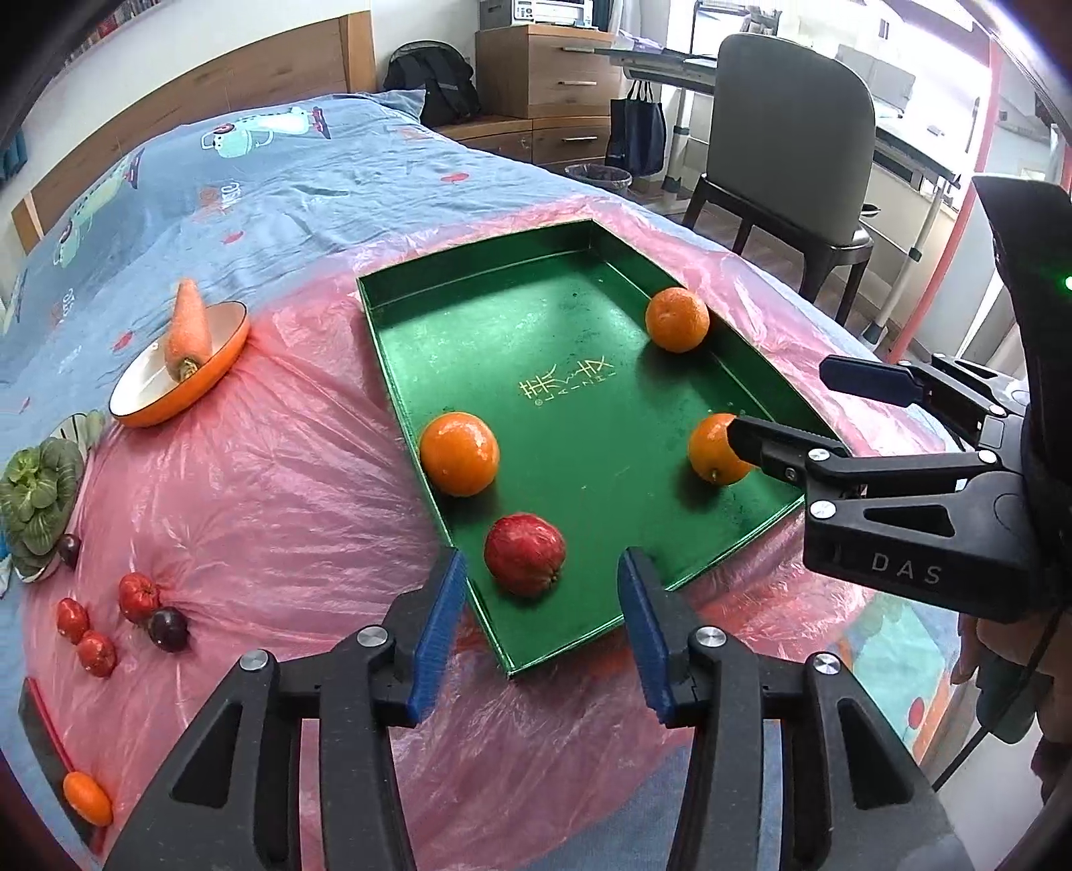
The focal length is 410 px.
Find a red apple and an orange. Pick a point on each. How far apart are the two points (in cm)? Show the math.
Red apple: pixel (522, 545), depth: about 16.8 cm
Orange: pixel (459, 449), depth: about 18.9 cm
Offset in the image plane: about 5.0 cm
Depth offset = 18.9 - 16.8 = 2.1 cm
Straight-line distance = sqrt(offset in the image plane^2 + depth offset^2) = sqrt(5.0^2 + 2.1^2) = 5.4 cm
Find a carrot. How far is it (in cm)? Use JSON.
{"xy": [191, 340], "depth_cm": 25.0}
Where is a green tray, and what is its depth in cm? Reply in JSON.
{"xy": [522, 331], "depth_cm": 28.6}
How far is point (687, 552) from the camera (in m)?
0.194
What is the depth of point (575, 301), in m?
0.307
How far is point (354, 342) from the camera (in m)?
0.267
